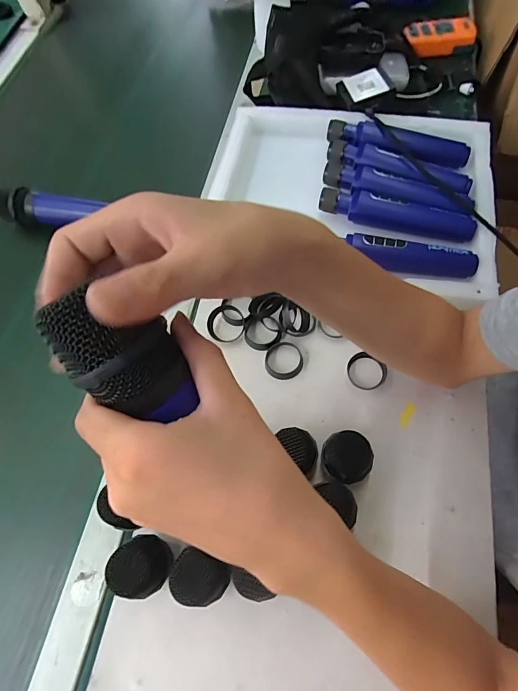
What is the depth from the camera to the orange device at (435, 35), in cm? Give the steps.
Opposite edges: (404, 38), (477, 29)
Actual size parallel to the image plane ≈ 12.1 cm
Size in pixels = √((477 - 404)² + (38 - 29)²) = 74 px
Focal length ≈ 380 px
Distance from the camera = focal length · actual size / size in pixels = 380 · 12.1 / 74 = 62.1 cm
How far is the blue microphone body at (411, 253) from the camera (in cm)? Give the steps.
Opposite edges: (346, 242), (478, 263)
Actual size parallel to the image plane ≈ 15.3 cm
Size in pixels = √((478 - 346)² + (263 - 242)²) = 134 px
Distance from the camera = focal length · actual size / size in pixels = 380 · 15.3 / 134 = 43.4 cm
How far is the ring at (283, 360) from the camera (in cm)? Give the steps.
Opposite edges: (284, 340), (284, 380)
Actual size parallel to the image plane ≈ 4.6 cm
Size in pixels = 380 - 340 = 40 px
Distance from the camera = focal length · actual size / size in pixels = 380 · 4.6 / 40 = 43.7 cm
